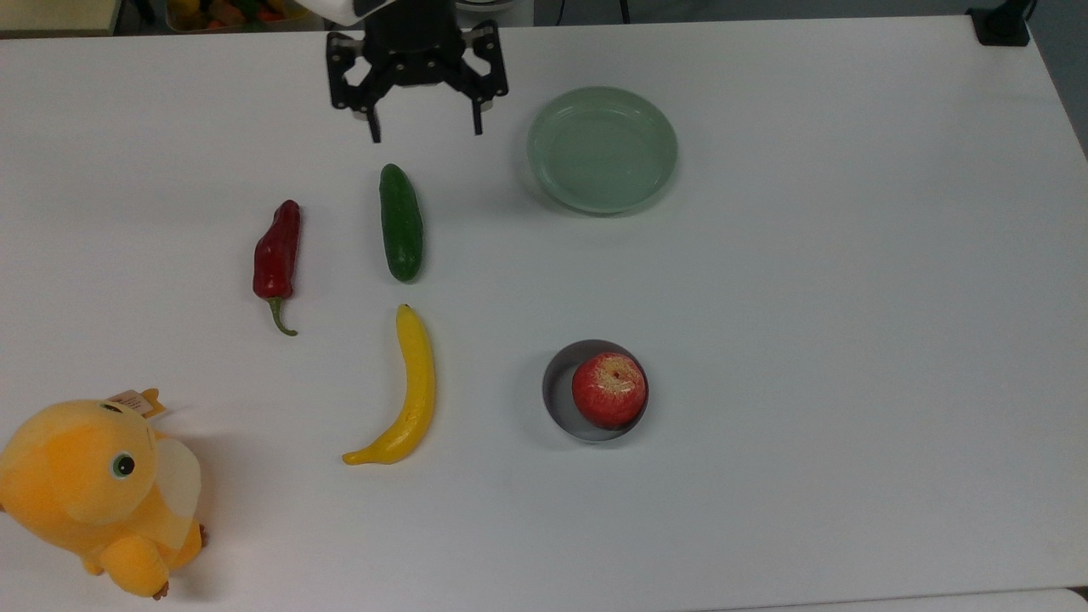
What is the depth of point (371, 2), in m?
0.51
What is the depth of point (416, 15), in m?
0.56
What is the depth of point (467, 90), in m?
0.66
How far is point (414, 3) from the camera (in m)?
0.55
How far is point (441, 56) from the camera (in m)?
0.62
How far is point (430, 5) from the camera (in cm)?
55.9
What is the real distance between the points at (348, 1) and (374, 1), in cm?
2.3
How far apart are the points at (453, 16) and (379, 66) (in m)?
0.08
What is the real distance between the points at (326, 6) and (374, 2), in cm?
3.3
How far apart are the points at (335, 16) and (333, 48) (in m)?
0.11
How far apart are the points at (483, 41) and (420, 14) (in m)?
0.07
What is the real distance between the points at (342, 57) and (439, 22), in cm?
9.1
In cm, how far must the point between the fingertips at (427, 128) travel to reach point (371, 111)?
5.8
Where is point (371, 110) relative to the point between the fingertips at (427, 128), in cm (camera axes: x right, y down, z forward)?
-4.2, -0.7, -3.9
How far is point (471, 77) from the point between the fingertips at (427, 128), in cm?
6.7
